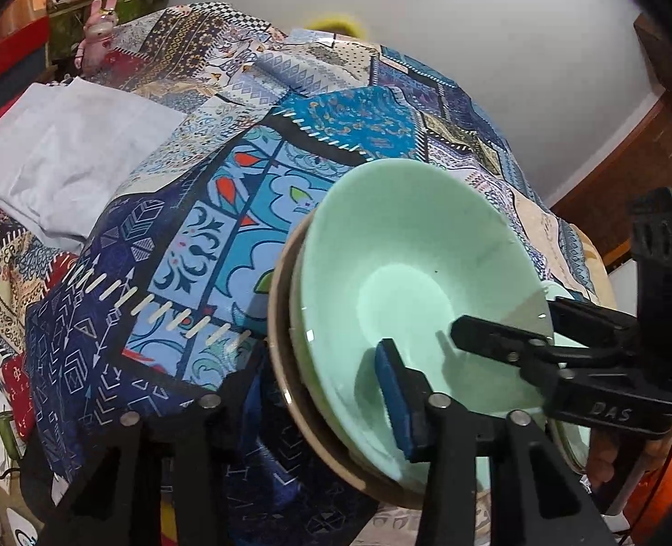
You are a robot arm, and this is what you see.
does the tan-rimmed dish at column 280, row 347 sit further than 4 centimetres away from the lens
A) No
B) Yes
B
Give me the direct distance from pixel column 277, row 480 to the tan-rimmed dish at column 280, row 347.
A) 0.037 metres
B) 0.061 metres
B
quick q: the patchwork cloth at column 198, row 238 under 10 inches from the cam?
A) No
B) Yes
B
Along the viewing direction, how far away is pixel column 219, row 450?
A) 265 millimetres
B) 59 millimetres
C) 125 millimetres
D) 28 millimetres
B
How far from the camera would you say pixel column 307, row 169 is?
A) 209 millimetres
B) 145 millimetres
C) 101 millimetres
A
